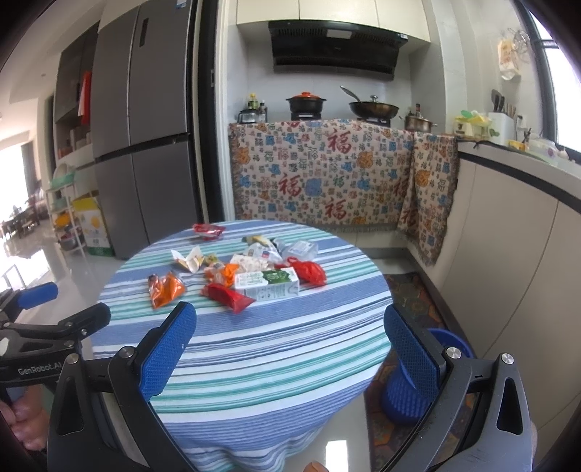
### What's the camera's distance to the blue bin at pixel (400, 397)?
467 millimeters

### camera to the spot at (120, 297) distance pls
382 millimeters

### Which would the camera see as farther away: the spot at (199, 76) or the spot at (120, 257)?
the spot at (120, 257)

